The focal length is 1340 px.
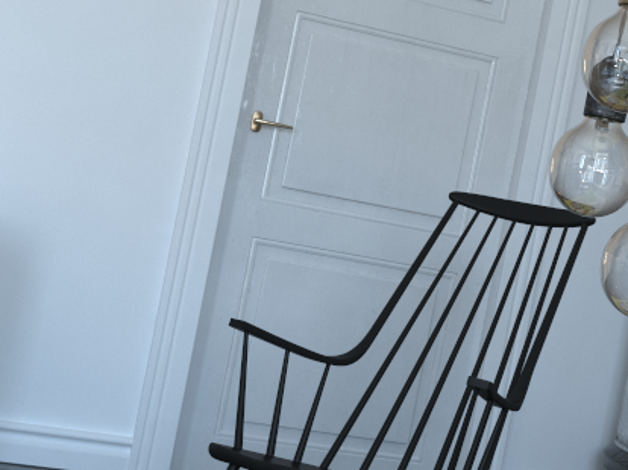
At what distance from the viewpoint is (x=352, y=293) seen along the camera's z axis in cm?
427

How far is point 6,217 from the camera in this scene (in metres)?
4.01

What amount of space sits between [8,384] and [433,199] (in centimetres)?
141

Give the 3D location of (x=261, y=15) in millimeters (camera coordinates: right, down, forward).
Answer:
(-159, -679, 4165)

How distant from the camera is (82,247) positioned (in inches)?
160

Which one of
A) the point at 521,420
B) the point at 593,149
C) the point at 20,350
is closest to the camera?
the point at 593,149

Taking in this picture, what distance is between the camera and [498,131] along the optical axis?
4.33 metres

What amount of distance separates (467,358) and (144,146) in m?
1.24

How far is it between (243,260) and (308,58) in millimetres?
661

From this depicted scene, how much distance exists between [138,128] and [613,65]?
10.4 feet

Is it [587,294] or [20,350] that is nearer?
[20,350]

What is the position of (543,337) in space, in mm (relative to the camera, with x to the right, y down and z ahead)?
(503, 225, 2895)

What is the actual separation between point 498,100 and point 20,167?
1.50 metres

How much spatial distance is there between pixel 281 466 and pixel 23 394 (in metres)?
1.64

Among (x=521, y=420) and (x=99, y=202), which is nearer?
(x=99, y=202)

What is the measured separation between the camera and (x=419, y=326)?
14.2 feet

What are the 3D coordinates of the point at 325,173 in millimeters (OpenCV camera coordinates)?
(38, -194, 4229)

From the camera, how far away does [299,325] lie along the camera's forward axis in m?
4.24

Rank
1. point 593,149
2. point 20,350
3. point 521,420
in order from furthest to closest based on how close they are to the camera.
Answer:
point 521,420 > point 20,350 > point 593,149

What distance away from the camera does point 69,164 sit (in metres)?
4.03

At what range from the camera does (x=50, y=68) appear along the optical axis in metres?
4.00

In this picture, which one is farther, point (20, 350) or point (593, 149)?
point (20, 350)

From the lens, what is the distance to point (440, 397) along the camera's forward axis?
4.34 m
